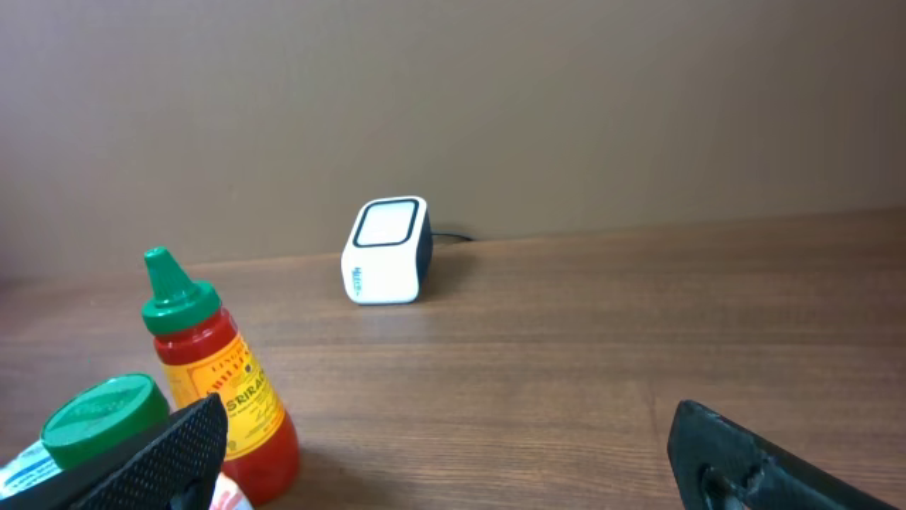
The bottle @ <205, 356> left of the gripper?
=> Yep.
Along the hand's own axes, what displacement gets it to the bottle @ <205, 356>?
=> Left 14.0 cm; down 9.1 cm; forward 14.2 cm.
